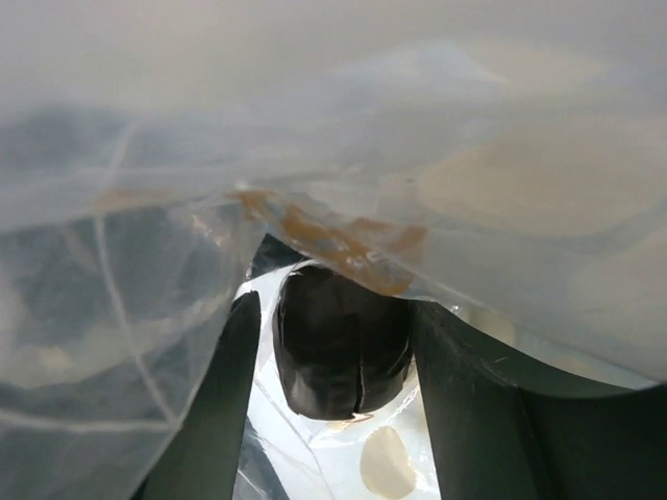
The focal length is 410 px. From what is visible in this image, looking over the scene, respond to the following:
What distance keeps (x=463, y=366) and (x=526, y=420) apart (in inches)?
1.14

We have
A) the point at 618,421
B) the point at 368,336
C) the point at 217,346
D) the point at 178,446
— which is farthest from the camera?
the point at 368,336

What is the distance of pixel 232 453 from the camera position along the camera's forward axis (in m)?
0.11

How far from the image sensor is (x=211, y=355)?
9.4cm

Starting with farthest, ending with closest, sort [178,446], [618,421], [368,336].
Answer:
[368,336], [178,446], [618,421]

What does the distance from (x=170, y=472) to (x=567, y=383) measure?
0.07 metres

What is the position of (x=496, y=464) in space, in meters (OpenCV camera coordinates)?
(0.028, 0.036, 0.068)

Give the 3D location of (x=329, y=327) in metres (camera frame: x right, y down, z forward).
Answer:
(-0.002, 0.023, 0.126)

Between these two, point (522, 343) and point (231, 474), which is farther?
point (522, 343)

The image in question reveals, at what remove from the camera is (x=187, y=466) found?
0.08 meters

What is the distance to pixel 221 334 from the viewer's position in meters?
0.10

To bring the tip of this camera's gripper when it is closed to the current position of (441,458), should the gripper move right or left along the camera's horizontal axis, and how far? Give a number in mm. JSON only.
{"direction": "right", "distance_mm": 29}

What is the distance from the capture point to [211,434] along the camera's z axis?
91 mm

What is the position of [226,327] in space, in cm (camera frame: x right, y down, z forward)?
(-2.9, 2.0, 10.7)

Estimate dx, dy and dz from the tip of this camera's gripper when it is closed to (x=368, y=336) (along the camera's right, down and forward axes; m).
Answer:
(0.012, 0.010, -0.022)

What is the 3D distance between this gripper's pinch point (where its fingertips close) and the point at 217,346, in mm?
58

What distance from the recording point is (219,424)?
0.10m

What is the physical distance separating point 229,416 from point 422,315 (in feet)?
0.20

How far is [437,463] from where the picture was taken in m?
0.11

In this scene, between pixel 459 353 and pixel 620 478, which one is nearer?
pixel 620 478

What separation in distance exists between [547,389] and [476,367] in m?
0.02

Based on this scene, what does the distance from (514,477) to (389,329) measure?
0.07 meters

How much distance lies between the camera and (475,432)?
0.08 metres

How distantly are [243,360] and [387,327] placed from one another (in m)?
0.04

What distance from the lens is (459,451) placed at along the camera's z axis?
88mm
